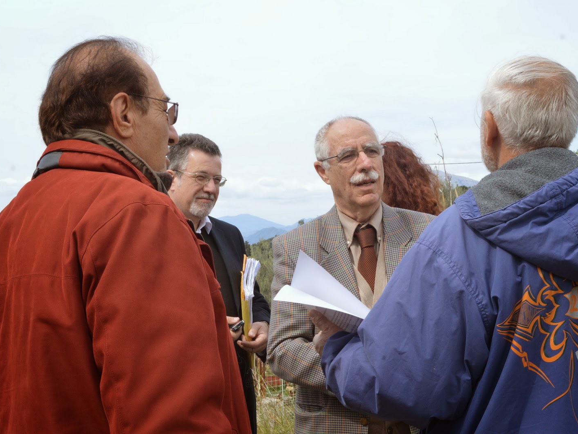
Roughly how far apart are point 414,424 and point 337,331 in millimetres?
434

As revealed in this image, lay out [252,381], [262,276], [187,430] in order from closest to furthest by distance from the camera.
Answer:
1. [187,430]
2. [252,381]
3. [262,276]

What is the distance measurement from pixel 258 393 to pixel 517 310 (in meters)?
3.90

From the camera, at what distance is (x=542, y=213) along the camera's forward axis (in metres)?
1.60

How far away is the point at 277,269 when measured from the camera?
10.1 feet

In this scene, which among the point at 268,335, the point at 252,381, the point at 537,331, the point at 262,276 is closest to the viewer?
the point at 537,331

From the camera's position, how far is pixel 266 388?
5.14 meters

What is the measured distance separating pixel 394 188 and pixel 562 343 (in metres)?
2.52

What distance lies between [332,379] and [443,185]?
158 inches

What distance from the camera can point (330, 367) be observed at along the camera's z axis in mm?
1901

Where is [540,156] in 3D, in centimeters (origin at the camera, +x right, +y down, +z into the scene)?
(81, -20, 174)

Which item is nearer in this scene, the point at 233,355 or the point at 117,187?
the point at 117,187

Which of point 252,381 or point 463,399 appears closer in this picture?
point 463,399

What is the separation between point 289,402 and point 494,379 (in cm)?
407

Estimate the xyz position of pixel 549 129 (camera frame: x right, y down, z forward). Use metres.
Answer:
(0.85, -0.29, 1.77)

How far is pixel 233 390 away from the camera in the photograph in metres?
1.65

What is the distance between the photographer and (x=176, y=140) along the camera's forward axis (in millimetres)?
2103

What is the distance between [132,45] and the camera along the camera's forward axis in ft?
6.12

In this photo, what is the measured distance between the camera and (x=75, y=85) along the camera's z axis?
169cm

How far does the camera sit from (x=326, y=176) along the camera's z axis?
3461 mm

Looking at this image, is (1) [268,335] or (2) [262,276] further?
(2) [262,276]

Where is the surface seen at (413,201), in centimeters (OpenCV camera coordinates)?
(91, -11, 401)

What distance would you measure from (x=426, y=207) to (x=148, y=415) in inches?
124
